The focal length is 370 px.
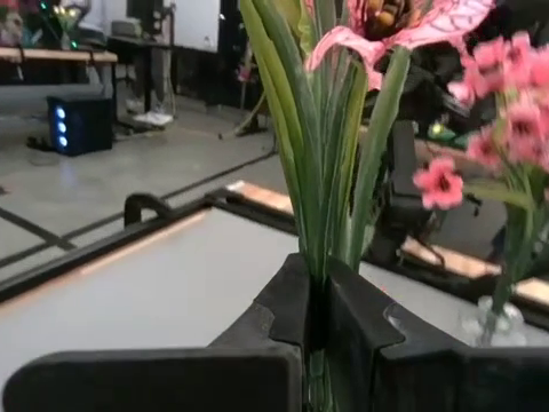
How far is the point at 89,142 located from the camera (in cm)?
333.6

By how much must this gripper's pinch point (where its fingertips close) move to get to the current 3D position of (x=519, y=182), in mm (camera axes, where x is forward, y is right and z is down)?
(170, 177, -38)

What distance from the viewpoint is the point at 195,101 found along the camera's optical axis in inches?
214.67

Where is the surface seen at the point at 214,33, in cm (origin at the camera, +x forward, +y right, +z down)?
(493.9, -79.7, -228.8)

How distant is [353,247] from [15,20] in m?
3.81

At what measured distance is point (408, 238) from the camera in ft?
2.07

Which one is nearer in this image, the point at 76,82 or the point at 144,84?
the point at 76,82

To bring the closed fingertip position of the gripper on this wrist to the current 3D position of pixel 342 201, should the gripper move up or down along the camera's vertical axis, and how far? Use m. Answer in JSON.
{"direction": "up", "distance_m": 0.021}

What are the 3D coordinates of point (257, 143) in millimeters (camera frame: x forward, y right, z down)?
(4455, -197, -746)

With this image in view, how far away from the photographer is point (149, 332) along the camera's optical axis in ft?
1.43

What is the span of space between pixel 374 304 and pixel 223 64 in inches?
213.79

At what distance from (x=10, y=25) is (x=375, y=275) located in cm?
356.7

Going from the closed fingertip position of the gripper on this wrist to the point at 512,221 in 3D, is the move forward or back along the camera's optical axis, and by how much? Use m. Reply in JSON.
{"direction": "forward", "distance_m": 0.204}

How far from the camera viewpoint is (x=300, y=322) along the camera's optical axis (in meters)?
0.07

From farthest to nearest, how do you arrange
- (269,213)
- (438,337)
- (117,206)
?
(117,206) → (269,213) → (438,337)

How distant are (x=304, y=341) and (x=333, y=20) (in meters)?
0.08

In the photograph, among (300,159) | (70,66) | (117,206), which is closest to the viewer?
(300,159)

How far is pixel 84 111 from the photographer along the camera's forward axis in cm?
319.0

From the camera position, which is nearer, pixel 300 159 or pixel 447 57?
pixel 300 159

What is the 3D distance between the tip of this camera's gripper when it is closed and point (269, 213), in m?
0.66

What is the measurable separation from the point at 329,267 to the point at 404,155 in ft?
1.84

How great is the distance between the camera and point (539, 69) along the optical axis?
0.25 m

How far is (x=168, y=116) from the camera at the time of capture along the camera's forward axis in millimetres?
4529

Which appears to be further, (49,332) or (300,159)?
(49,332)

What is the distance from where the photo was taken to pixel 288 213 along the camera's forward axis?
773 millimetres

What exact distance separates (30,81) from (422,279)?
352.3cm

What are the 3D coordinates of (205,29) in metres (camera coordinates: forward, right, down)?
(4.939, -0.919, -2.348)
